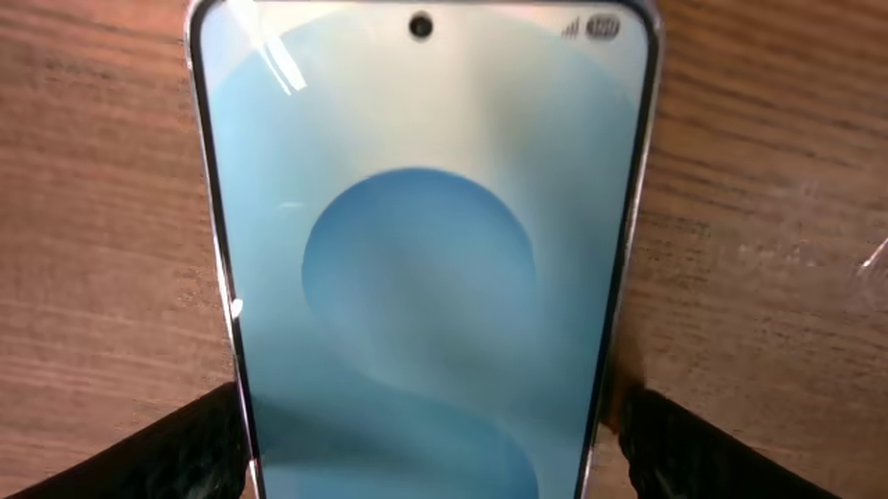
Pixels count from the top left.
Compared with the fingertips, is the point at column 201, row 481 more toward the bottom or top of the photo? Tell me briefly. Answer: The point at column 201, row 481 is nearer the bottom of the photo than the fingertips.
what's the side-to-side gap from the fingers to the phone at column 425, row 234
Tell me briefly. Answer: 0.2 centimetres to the left, approximately.
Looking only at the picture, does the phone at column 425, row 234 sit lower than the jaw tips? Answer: No.
